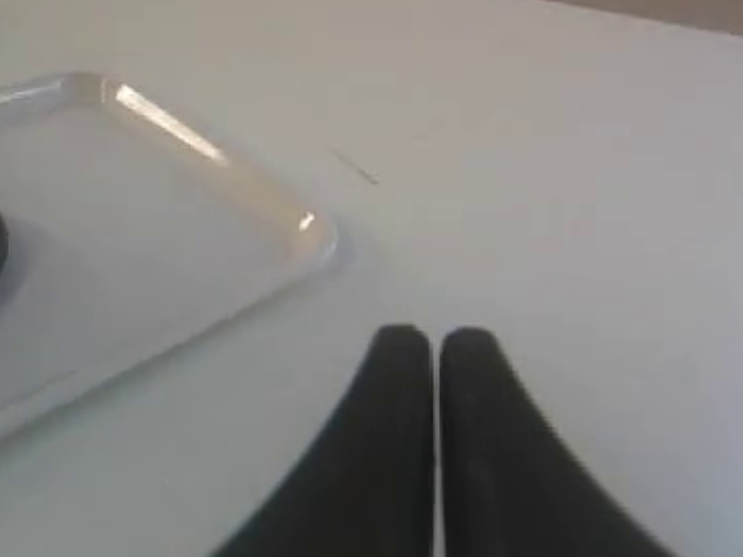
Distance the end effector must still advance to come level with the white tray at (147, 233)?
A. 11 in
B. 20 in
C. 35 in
A
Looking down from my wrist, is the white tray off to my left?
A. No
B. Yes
B
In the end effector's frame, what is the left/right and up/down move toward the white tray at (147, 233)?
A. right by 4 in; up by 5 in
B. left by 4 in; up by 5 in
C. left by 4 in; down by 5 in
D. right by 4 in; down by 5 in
C
